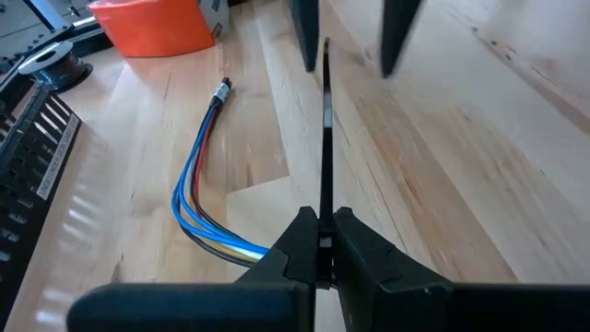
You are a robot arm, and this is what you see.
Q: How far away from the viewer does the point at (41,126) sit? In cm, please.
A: 25.9cm
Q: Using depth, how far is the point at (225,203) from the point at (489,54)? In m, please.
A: 0.224m
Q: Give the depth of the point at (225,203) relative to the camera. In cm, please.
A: 19.3cm
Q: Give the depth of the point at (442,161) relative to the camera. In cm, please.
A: 17.5cm
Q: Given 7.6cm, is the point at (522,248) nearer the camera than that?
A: No
